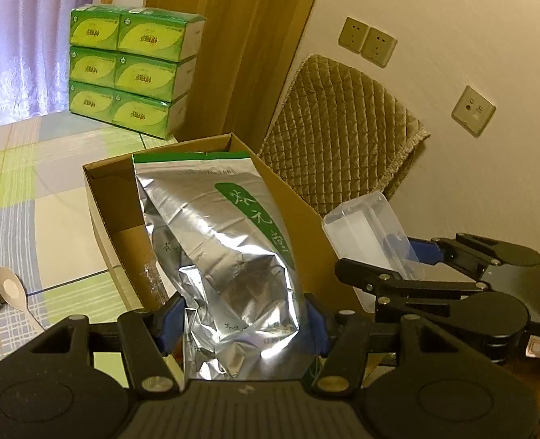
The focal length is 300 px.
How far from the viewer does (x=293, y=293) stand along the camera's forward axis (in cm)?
11.9

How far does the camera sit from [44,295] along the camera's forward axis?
0.935 ft

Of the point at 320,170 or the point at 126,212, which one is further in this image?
the point at 320,170

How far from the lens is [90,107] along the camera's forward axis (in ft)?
1.717

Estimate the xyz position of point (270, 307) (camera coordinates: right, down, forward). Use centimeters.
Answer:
(0.0, 3.6, 11.9)

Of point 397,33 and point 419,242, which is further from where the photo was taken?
point 397,33

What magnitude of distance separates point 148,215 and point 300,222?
24.3 cm

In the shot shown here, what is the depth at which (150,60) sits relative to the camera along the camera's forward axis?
45.1cm

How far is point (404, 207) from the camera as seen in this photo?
2.431 ft

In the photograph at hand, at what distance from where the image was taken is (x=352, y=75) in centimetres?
69.2

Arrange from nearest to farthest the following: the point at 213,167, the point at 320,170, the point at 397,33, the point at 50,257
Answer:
the point at 213,167 → the point at 50,257 → the point at 397,33 → the point at 320,170

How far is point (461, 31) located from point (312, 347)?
0.728 m

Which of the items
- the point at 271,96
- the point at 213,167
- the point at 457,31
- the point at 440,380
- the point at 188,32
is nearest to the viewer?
the point at 440,380

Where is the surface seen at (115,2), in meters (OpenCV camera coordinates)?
(-0.446, -0.661, 0.639)

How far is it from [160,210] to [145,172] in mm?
23

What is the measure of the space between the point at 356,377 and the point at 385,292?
4.40 inches

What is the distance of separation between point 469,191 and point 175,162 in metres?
0.679

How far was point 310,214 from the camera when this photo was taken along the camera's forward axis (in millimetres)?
342

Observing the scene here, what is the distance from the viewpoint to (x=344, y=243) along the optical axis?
0.723ft

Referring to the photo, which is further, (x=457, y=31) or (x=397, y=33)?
(x=397, y=33)

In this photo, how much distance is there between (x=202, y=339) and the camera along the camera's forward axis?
12.4 cm

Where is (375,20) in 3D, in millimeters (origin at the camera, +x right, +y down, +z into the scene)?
(284, -515, 624)

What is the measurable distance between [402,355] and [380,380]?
0.016 meters
